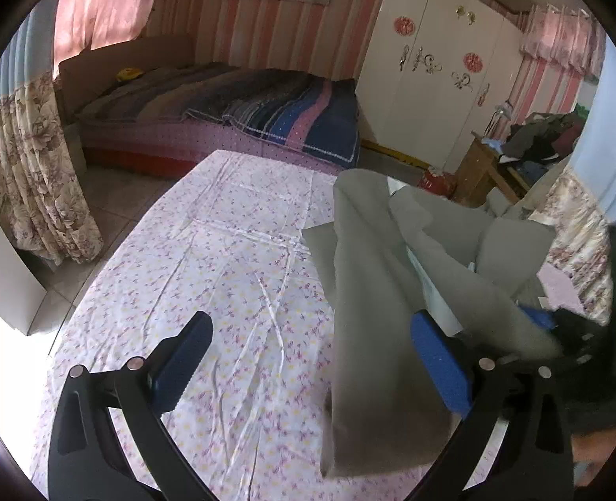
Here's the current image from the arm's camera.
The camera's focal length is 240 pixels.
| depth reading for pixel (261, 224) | 0.286 meters |
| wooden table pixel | (483, 170) |
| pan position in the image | not in the image |
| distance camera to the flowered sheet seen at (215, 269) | 0.232 meters |
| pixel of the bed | (231, 107) |
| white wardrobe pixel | (436, 80) |
